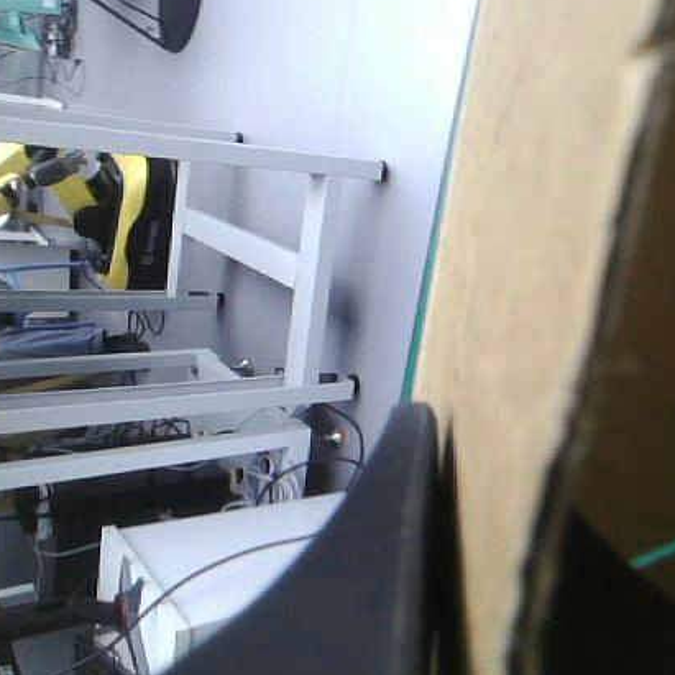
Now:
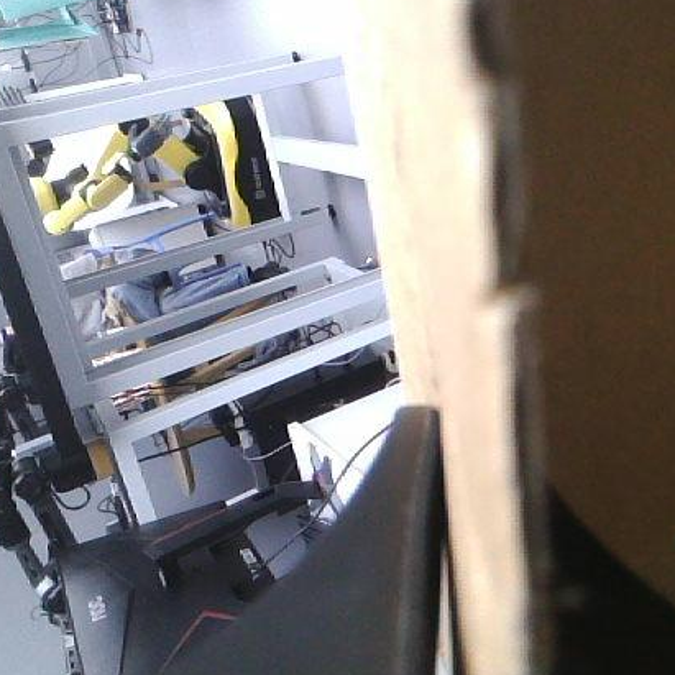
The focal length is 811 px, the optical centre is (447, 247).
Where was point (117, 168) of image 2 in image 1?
[5, 188]
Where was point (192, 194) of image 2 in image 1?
[72, 238]
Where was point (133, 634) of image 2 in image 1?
out of view
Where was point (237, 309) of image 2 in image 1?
[74, 376]
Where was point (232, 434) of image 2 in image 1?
[30, 519]
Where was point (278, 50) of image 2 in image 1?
[222, 125]
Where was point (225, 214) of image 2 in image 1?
[102, 269]
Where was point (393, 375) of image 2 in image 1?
[233, 498]
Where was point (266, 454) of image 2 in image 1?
[62, 552]
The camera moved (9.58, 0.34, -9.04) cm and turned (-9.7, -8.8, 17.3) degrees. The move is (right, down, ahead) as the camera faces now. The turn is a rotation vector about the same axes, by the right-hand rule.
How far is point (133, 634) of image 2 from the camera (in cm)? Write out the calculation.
Match in image 1: out of view, so can't triangulate
Depth by eye ≈ 154.4 cm
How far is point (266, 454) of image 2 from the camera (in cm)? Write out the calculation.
Match in image 1: (62, 552)
Lens distortion: small
Corrected for the turn = (62, 552) rotated by (9.7, 8.8, -17.3) degrees = (296, 466)
Shift in x = 296 − 266 = 30 px
Pixels from centre = 296 − 447 = -151 px
Depth = (focal length × move right − pixels from centre × move ahead) ÷ shift = (811 × 9.58 − (-151) × (-9.04)) ÷ 30 = (7769.38 − 1365.04) ÷ 30 = 6404.34 ÷ 30 = 213.5 cm
